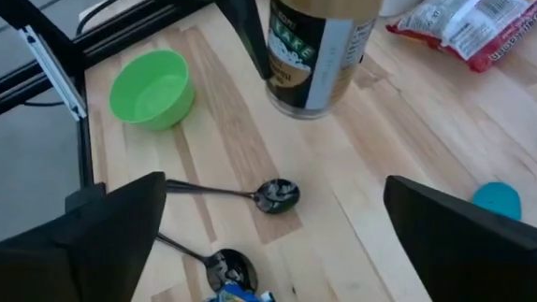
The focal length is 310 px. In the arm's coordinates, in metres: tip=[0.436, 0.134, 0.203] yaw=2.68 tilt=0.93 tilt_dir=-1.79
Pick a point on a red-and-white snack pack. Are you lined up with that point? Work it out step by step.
Red-and-white snack pack: at (480, 11)
Where the gripper would land if lowered vertically: (329, 265)
Gap right in the picture ≈ 0.189 m
Gap up in the picture ≈ 0.236 m
Picture right, in the arm's axes = (cos(yaw), sin(yaw)) = (cos(2.68), sin(2.68)) = (-0.895, 0.445)
Picture up, in the arm's axes = (-sin(yaw), cos(yaw)) = (-0.445, -0.895)
Move = gap right * picture right + gap up * picture up = 0.189 * (-0.895, 0.445) + 0.236 * (-0.445, -0.895) = (-0.274, -0.127) m
New position = tip + move = (0.436, 0.134) + (-0.274, -0.127) = (0.162, 0.007) m
Length of the move = sqrt((-0.274)^2 + (-0.127)^2) = 0.302 m
Lined up (within 0.02 m)? 0.302 >= 0.02, so no
